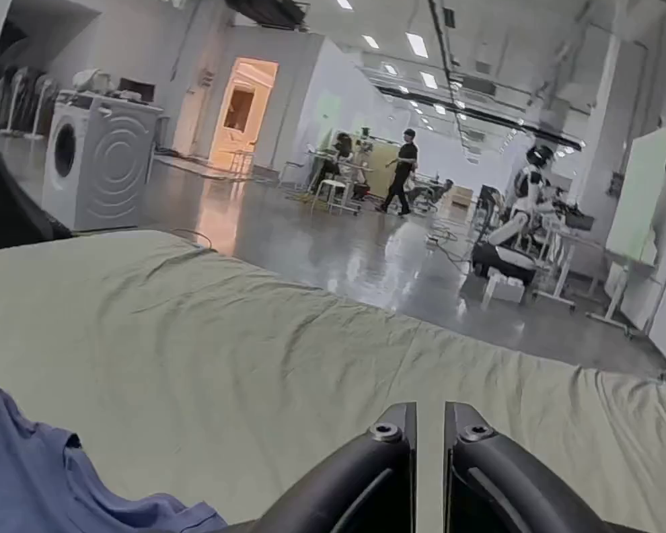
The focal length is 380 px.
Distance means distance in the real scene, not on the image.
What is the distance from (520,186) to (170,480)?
410.4cm

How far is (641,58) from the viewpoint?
4.029 metres

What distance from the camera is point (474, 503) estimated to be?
71 millimetres

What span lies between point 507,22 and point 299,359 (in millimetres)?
7618

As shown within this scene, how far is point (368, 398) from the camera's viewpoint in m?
0.604

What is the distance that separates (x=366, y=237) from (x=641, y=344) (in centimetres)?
321.7

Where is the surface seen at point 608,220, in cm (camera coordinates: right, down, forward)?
(397.1, -64.3, 454.3)

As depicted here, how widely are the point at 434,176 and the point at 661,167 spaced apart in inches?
179.25

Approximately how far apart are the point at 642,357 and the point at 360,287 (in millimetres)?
2345

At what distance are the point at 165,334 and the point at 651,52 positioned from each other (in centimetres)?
710.7

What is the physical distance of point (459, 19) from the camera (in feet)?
20.524

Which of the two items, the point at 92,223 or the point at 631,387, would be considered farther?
the point at 92,223

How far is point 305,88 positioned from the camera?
661.3 cm

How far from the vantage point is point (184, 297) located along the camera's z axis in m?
0.800

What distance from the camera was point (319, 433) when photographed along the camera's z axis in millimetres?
500

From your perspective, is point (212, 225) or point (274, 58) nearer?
point (212, 225)

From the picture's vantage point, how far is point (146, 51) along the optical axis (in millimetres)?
6085

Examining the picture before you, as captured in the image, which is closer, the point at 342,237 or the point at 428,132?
the point at 342,237

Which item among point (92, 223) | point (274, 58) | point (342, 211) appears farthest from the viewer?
point (274, 58)

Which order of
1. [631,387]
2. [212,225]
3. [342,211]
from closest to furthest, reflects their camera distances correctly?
[631,387]
[212,225]
[342,211]

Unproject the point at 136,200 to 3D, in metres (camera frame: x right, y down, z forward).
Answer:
(-1.397, -0.427, 2.488)

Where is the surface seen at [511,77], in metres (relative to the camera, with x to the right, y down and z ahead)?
(3.548, -3.953, 6.670)

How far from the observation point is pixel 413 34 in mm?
6673
